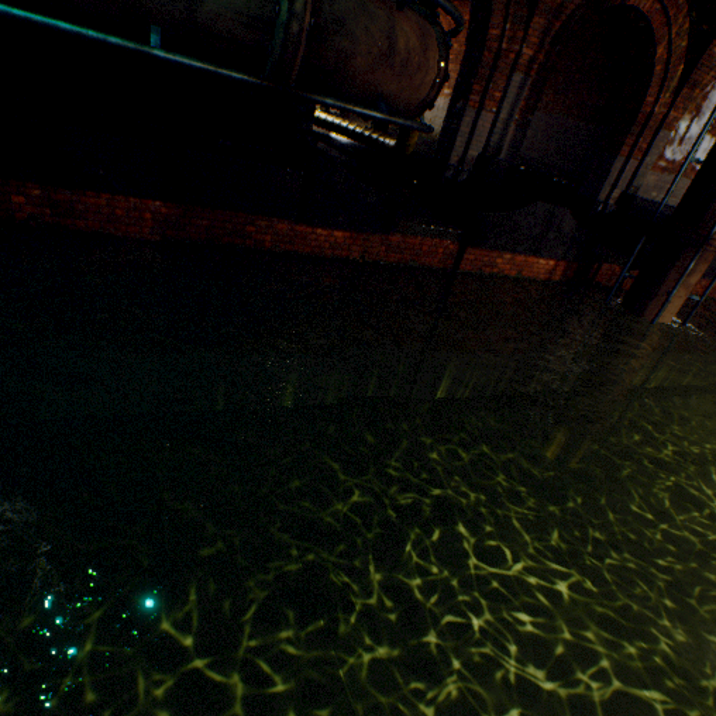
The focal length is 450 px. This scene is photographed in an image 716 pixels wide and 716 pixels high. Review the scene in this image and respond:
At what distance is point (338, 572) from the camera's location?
6942mm

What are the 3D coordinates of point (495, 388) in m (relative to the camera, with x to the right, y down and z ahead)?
(3.43, 0.81, 11.32)

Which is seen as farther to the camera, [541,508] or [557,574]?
[541,508]

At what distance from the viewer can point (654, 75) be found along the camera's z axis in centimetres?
1126

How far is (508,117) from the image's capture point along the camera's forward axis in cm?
999

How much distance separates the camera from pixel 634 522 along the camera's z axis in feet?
33.2

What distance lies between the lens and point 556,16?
9152 millimetres

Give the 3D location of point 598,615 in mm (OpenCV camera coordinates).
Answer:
(4070, 4386, 7400)

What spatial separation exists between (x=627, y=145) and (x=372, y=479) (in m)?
10.7

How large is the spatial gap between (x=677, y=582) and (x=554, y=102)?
1359cm

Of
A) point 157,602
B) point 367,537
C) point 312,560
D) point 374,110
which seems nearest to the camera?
point 374,110

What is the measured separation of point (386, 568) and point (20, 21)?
7.70 meters

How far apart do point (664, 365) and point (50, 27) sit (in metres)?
16.2

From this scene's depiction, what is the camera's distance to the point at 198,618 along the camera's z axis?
19.3 feet

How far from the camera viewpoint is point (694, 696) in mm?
6505

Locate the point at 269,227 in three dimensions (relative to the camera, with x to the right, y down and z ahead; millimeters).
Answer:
(-1335, -1928, 6952)

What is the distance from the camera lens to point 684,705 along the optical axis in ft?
20.8

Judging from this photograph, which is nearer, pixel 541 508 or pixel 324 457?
pixel 324 457

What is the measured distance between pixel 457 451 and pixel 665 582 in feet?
15.4

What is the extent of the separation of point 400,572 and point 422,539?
32.6 inches

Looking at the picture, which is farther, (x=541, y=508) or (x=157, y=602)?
(x=541, y=508)

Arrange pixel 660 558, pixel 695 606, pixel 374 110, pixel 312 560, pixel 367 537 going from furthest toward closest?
pixel 660 558 > pixel 695 606 > pixel 367 537 > pixel 312 560 > pixel 374 110

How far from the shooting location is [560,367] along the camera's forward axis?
12.3m
